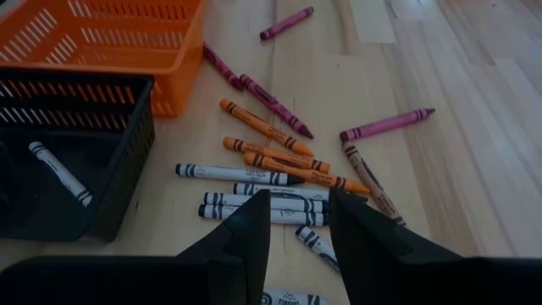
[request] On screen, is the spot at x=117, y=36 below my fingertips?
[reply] no
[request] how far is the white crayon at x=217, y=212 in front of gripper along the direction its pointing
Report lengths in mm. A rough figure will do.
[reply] 58 mm
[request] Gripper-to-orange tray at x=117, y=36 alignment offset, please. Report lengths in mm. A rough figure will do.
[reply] 169 mm left; 69 mm up
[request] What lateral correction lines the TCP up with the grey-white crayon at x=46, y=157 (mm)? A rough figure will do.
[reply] 175 mm left
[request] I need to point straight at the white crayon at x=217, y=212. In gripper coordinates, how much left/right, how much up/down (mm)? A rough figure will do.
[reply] 48 mm left; 43 mm down
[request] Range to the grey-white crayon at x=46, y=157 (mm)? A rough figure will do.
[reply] 197 mm
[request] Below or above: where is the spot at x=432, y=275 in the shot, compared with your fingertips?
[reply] below
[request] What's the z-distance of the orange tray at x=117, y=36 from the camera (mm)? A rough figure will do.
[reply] 275 mm
